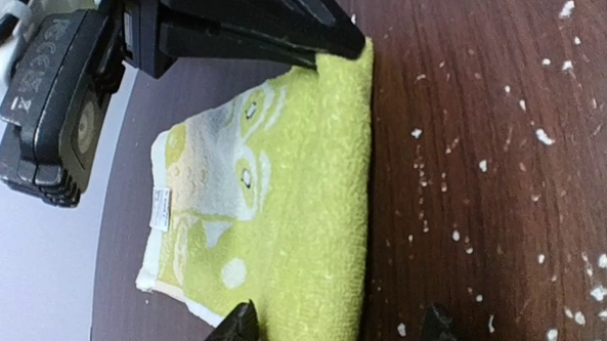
Query: On which side, left or right, of the fingers is the towel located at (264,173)?
Result: left
Query: how far ahead of the gripper tips is the towel along its axis
Result: 7.1 centimeters
Query: From the end effector's own viewpoint, up or down to point at the towel?
Result: up
